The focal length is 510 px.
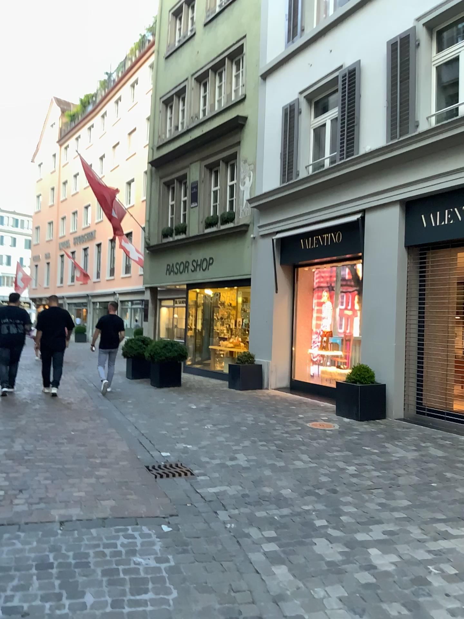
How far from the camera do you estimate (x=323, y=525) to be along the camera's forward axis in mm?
3418

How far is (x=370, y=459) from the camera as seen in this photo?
494 cm

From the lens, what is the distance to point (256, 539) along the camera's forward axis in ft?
10.4

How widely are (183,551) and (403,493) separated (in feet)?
6.55

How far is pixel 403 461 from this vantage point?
16.1ft

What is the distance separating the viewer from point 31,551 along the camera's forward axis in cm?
281

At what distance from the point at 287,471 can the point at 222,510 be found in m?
1.08

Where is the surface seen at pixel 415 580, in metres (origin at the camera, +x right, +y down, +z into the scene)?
(0.98, 1.47, 2.72)

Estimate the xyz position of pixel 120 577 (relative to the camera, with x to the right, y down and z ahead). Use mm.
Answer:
(-556, 1388, 2592)

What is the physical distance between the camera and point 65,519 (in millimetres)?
3283

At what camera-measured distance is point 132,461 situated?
15.4ft

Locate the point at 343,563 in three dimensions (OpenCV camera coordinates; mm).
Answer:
(630, 1464, 2887)

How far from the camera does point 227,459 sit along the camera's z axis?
16.0 feet

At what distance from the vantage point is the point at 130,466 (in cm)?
455
